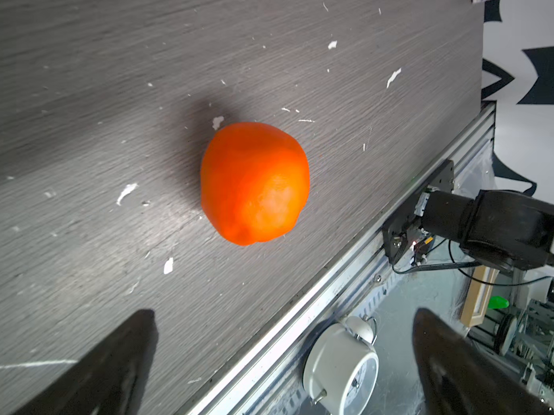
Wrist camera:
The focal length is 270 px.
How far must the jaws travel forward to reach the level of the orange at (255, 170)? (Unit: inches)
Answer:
2.7 inches
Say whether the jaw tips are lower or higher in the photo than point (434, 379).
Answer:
higher
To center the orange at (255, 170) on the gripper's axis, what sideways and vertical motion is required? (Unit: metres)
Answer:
0.012 metres to the left; 0.024 metres up
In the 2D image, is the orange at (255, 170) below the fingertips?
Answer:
no
